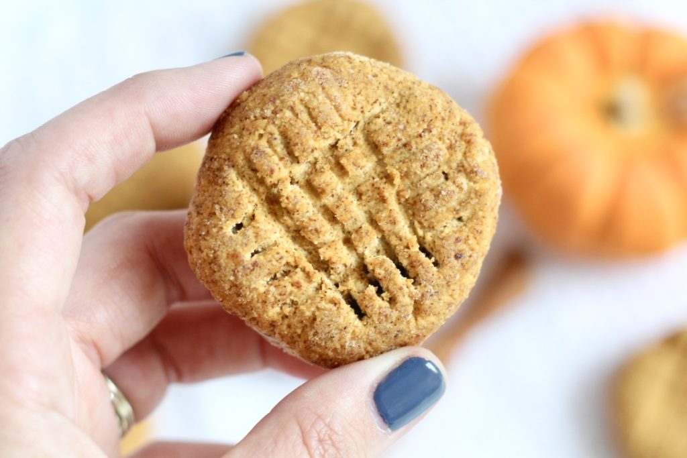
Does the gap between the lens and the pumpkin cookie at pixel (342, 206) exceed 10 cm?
yes

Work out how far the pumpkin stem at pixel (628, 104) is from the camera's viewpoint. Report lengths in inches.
10.6 in

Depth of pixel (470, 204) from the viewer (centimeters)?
19.0 cm

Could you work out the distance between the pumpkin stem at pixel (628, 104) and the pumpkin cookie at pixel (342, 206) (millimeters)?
116 mm

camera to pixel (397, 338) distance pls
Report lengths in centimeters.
19.1 cm

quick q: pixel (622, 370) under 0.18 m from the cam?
no

